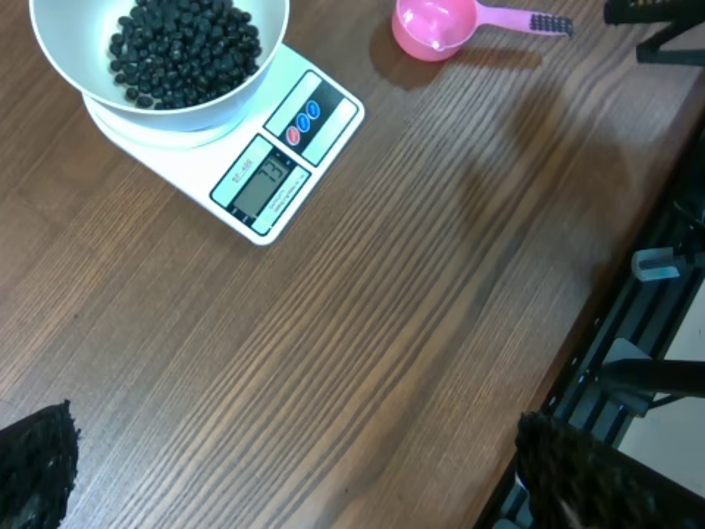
**Give the two-axis move, ignoring depth, that centers the gripper on the pink scoop seen at column 435, row 24.**
Right: 4.4 inches, up: 3.1 inches.

**Give the two-axis move, ignoring depth, that centers the gripper on the bowl seen at column 77, row 27.**
Left: 6.6 inches, up: 3.0 inches.

**What forward distance along the tool axis separates the fingertips from the pink scoop seen at column 435, row 24?**
15.7 inches.

**How should I move, left or right, to get my gripper in line with the scale seen at column 246, row 166?**
Left.

**How far does the hand need to go straight ahead to be even with the bowl seen at column 77, row 27?**
12.2 inches.

**Give the depth of the scale seen at column 246, row 166 relative to the camera.**
14.9 inches.

